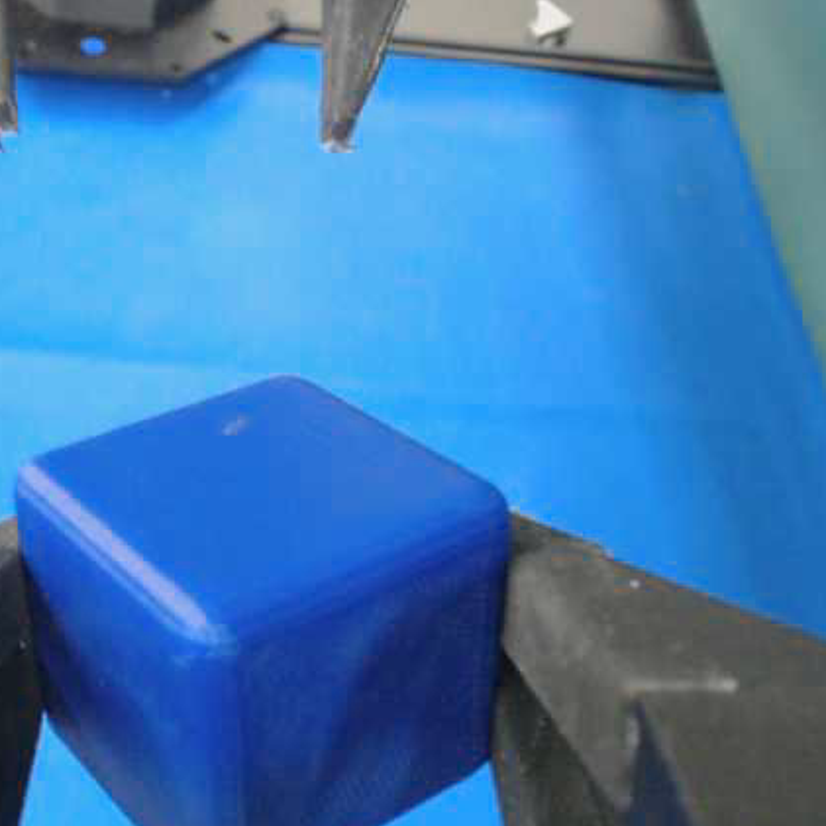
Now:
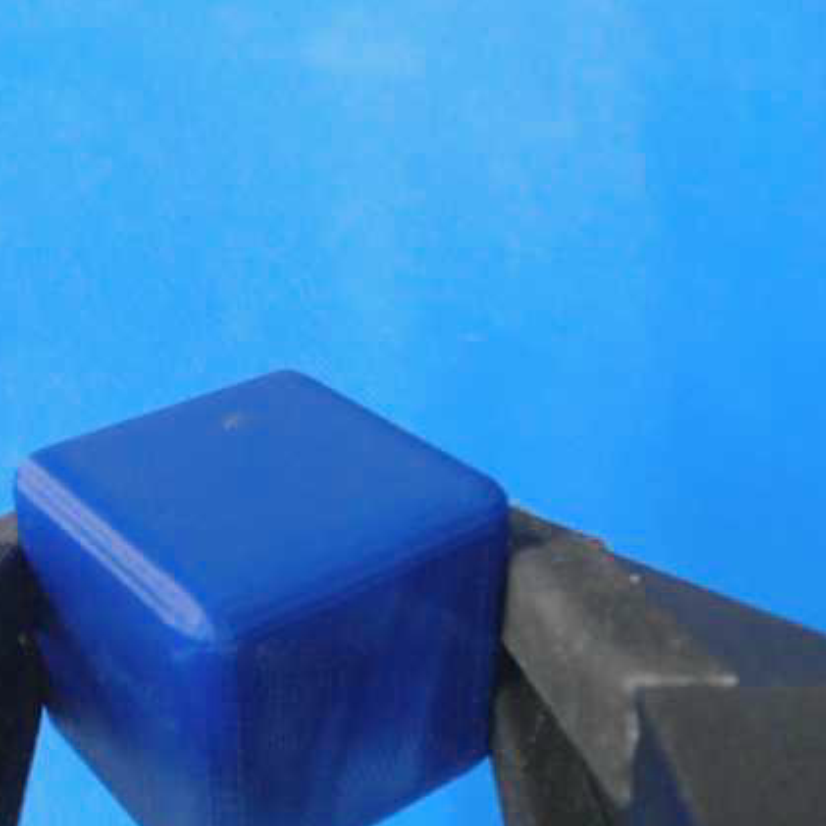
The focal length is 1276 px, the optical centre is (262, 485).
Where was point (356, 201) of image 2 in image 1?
hidden
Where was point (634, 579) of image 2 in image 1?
on the gripper
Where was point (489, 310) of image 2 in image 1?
hidden
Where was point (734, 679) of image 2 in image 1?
on the gripper
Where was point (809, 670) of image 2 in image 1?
on the gripper
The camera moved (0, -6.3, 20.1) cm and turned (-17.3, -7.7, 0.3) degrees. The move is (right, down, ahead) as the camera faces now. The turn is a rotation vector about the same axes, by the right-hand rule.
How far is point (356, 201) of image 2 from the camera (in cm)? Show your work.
Same point in image 1: hidden, so can't triangulate
Depth ≈ 30.0 cm
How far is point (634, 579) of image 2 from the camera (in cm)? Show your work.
Same point in image 1: it moves with the camera, so can't triangulate
Depth ≈ 11.2 cm
